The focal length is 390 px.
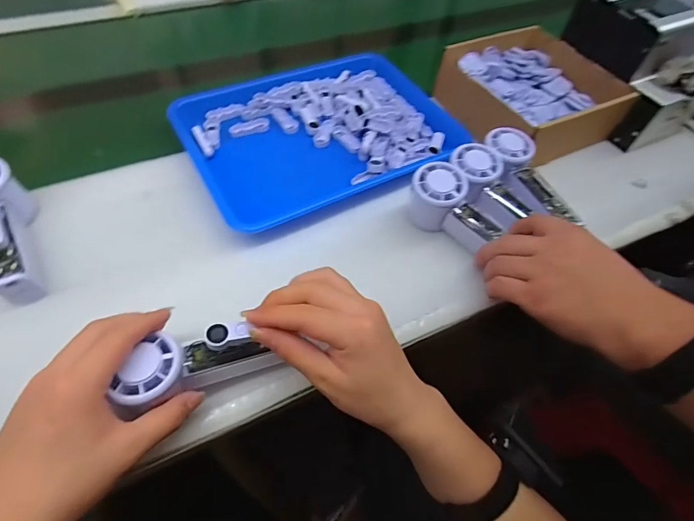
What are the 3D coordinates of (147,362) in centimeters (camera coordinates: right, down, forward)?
(-14.7, 7.6, 28.7)

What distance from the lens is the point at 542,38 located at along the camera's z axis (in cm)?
65.2

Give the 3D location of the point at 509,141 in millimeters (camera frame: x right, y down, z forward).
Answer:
(194, -141, 475)

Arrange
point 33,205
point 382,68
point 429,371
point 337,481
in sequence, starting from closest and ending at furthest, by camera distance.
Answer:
point 33,205 → point 382,68 → point 429,371 → point 337,481

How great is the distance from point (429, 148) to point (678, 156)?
14.70 inches

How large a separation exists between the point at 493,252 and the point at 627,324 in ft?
0.405

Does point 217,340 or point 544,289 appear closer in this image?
point 217,340

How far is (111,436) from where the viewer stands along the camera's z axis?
245 mm

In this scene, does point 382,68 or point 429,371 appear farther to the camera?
point 429,371

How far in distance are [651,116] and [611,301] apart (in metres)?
0.384

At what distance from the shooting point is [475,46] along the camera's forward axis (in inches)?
23.37

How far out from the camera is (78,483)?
226 millimetres

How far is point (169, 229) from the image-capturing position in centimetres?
45.2

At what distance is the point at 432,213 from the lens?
450 mm

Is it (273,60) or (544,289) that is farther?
(273,60)

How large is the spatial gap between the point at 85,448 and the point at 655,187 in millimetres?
700

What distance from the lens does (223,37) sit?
2.671ft

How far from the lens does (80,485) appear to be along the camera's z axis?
226 millimetres

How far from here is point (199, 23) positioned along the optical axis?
78.1 centimetres

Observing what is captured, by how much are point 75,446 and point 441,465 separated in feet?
0.824

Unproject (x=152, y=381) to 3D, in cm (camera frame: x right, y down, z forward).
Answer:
(-14.0, 8.8, 28.1)

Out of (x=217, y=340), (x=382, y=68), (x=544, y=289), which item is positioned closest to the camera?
(x=217, y=340)

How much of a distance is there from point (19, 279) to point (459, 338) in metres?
0.591
